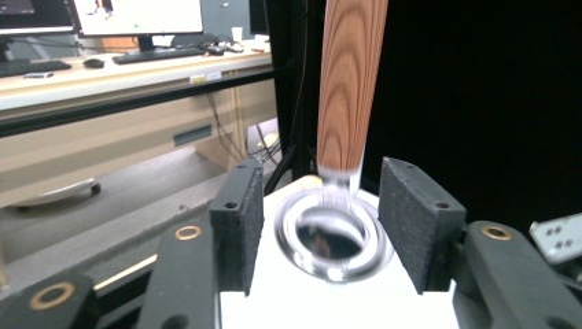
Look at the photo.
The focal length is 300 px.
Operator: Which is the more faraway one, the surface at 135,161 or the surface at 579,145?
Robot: The surface at 135,161
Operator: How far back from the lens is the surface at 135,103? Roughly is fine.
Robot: 96 cm
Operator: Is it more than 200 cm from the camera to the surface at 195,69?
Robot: Nope
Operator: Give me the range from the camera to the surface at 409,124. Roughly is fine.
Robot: 110 cm
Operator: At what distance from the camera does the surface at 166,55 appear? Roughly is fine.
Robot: 146 cm
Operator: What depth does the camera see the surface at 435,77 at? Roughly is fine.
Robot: 98 cm
